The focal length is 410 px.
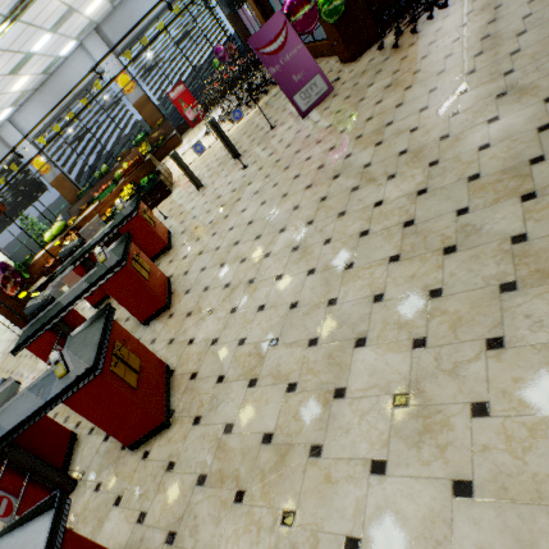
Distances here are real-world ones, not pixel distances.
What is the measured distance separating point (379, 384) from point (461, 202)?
180cm

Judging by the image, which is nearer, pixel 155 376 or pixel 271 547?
pixel 271 547

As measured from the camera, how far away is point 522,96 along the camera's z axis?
14.1 feet

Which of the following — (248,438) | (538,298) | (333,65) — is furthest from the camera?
(333,65)

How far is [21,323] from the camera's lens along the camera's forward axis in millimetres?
10120

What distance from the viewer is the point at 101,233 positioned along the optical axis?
755 cm

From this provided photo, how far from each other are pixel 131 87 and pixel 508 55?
15.7 m

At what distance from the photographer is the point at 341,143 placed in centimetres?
623

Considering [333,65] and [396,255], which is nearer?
[396,255]

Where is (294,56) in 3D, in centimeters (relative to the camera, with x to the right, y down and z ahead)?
(32, -400, 814)

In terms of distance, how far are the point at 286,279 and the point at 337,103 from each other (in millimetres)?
4647

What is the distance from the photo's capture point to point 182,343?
4.70 m

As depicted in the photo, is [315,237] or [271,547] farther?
[315,237]

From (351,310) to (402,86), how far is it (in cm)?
434

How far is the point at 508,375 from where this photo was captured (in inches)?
91.4

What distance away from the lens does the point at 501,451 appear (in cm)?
205

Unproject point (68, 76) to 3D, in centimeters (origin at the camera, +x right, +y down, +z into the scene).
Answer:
(-845, -800, 1662)

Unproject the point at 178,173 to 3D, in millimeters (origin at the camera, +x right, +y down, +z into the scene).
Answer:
(-3002, -3043, 12627)

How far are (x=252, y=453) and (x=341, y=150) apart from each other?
4.50 meters

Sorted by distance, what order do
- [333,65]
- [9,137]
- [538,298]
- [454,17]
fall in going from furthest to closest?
[9,137]
[333,65]
[454,17]
[538,298]

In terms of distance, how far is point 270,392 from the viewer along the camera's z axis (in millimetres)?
3252

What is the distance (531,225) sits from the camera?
303 centimetres

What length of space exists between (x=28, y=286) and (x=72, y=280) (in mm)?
6072
